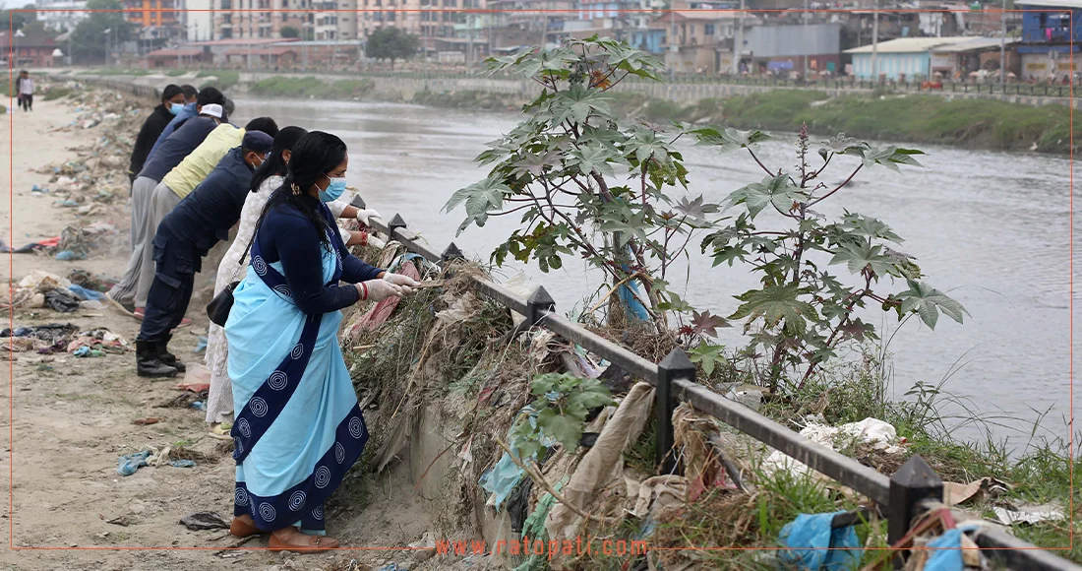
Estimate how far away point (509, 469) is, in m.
3.377
